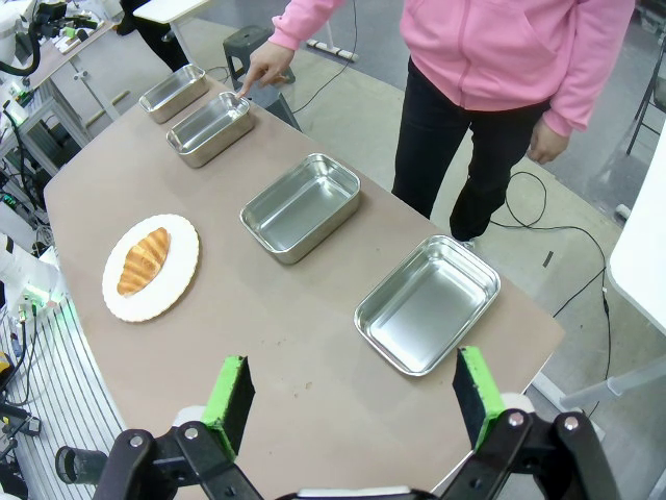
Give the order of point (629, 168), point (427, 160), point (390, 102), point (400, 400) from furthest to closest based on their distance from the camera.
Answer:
1. point (390, 102)
2. point (629, 168)
3. point (427, 160)
4. point (400, 400)

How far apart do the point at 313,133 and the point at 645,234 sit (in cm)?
177.0

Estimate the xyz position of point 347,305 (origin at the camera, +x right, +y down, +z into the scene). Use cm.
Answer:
(2.0, 7.1, 55.1)

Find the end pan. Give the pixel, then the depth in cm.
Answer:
(427, 304), 52.6 cm

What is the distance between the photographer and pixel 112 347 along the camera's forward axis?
0.590m

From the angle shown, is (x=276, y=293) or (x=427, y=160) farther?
(x=427, y=160)

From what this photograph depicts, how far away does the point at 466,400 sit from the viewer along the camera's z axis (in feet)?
0.384

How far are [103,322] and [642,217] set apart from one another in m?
1.028

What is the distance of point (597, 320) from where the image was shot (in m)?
1.241

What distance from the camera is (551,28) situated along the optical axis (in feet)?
1.491

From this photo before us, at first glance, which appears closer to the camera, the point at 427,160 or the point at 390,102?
the point at 427,160

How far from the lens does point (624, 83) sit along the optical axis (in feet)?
6.013

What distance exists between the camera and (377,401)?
47.5 centimetres

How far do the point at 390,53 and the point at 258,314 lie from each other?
2266 millimetres

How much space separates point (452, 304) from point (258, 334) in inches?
11.41

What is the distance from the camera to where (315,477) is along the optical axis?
437 millimetres

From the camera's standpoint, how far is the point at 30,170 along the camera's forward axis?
1.673m

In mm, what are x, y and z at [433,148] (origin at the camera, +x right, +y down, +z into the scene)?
(272, -298, 976)
